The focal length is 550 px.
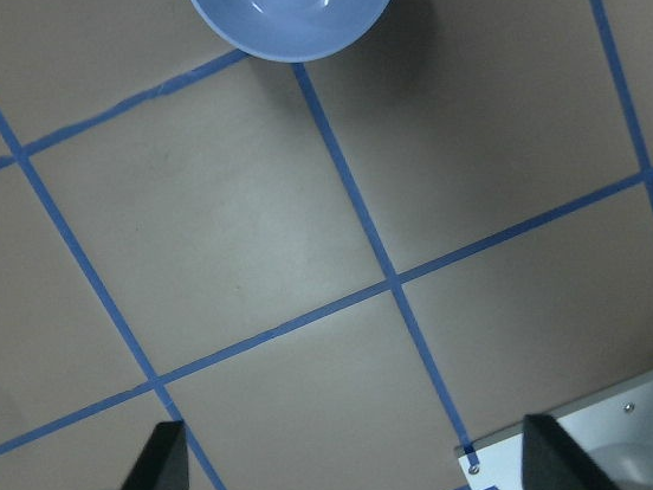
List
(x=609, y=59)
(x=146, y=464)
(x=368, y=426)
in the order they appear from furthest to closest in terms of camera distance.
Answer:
(x=368, y=426) > (x=609, y=59) > (x=146, y=464)

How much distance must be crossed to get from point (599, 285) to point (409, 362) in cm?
18.7

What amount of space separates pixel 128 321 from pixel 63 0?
272 millimetres

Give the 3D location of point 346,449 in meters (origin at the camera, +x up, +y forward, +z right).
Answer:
(-0.200, 0.543, 0.019)

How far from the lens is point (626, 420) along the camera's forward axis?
21.31 inches

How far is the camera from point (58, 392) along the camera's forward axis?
0.51m

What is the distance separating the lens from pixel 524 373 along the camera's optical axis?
0.53 meters

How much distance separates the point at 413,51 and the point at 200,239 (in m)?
0.24

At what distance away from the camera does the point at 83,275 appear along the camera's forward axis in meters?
0.48

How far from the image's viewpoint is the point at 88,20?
42.2cm

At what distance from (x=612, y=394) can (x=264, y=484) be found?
0.35 m

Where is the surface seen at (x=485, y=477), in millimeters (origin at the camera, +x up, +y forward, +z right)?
(-231, 556, 158)

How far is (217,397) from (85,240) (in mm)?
188

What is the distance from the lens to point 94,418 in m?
0.52

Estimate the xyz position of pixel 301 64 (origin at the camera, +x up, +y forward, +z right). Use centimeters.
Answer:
(14.6, 44.1, -2.1)

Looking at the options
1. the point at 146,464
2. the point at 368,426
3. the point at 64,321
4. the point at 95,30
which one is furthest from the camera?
the point at 368,426

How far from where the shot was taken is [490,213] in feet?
1.60

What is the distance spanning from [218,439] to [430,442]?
0.21 m

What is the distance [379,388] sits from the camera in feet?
1.73

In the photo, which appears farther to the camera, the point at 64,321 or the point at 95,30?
the point at 64,321

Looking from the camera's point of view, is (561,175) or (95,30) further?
(561,175)

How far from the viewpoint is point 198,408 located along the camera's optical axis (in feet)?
1.71
